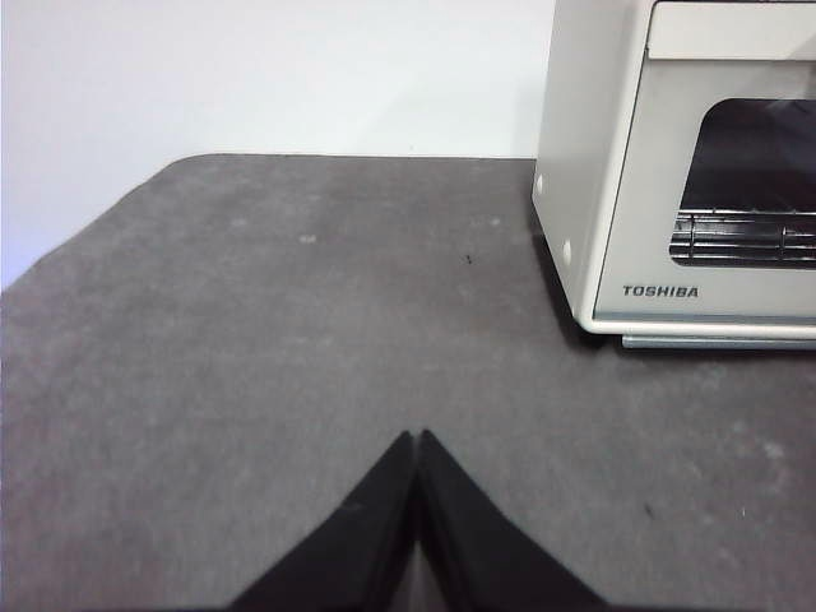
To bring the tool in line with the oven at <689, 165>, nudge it right.
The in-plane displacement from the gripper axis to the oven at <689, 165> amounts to 13 centimeters right and 4 centimeters up.
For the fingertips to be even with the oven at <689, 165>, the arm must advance 19 centimeters.
